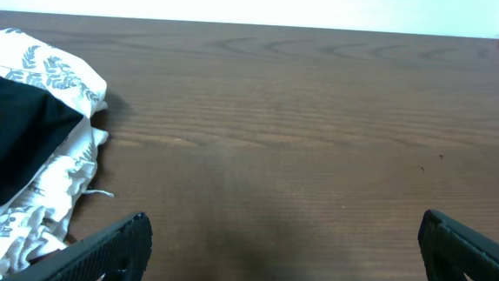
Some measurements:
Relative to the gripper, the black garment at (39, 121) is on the left.
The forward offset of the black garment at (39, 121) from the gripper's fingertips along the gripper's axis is 4.8 inches.
